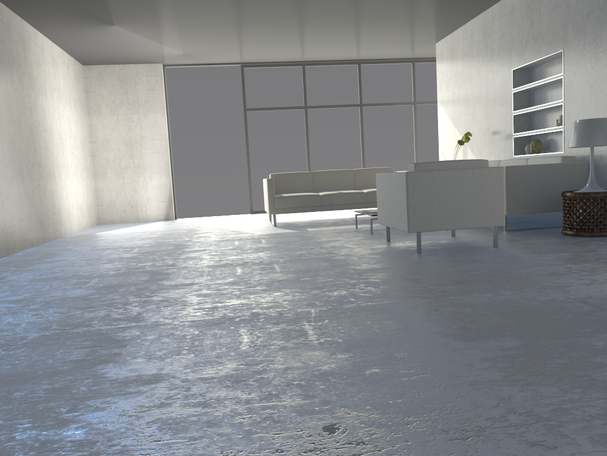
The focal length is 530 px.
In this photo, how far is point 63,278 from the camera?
3595 mm

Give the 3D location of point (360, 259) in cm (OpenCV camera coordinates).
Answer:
(40, 22, 369)

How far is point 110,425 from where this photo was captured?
136 cm

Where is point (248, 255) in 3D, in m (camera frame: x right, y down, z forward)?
(-0.45, 0.22, 4.22)

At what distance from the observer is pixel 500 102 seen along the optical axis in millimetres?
6299

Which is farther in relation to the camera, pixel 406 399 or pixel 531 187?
pixel 531 187

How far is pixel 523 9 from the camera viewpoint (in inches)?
224

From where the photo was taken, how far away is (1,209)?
4966 mm

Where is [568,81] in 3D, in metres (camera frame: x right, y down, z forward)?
(2.53, -1.40, 5.01)

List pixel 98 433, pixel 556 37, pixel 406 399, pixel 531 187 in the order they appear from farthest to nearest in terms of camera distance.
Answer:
pixel 556 37
pixel 531 187
pixel 406 399
pixel 98 433

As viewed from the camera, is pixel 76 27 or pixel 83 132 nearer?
pixel 76 27

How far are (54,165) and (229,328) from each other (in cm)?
532

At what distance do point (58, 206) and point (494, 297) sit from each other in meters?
5.78

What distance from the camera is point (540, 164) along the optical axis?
4722 millimetres

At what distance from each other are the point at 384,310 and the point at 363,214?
3.50 meters

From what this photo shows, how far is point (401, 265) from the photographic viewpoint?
3.38 metres

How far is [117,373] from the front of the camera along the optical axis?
173 centimetres

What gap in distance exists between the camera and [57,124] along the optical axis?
679 centimetres

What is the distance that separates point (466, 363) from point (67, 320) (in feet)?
5.92

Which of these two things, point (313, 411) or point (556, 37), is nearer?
point (313, 411)

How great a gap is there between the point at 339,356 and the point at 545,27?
4908 mm

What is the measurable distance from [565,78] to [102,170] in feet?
21.8

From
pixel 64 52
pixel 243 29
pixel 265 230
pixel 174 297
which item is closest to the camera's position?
pixel 174 297
